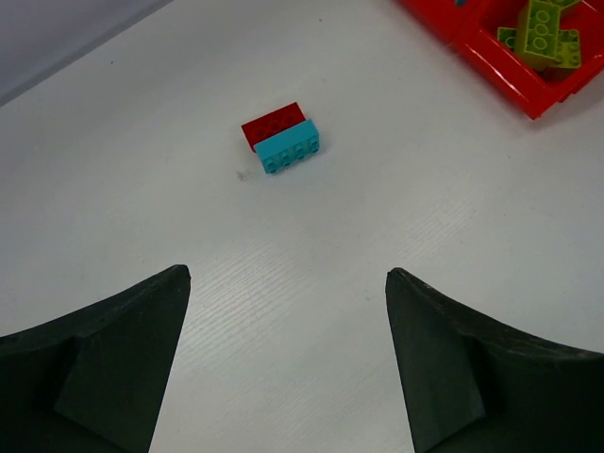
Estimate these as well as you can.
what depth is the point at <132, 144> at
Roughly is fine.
Around 0.41 metres
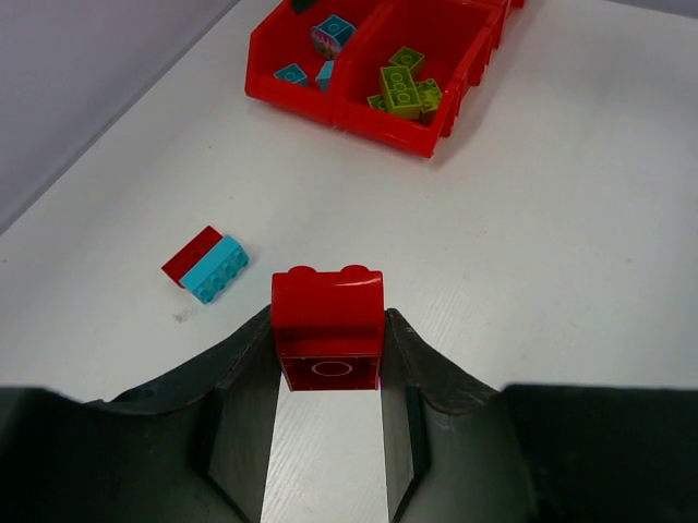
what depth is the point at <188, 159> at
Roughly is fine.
Around 0.50 metres
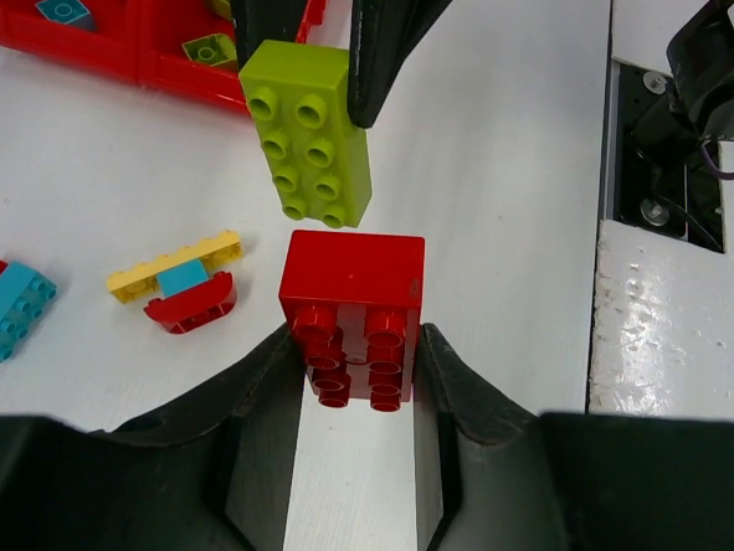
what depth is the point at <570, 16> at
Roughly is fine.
Around 0.54 metres
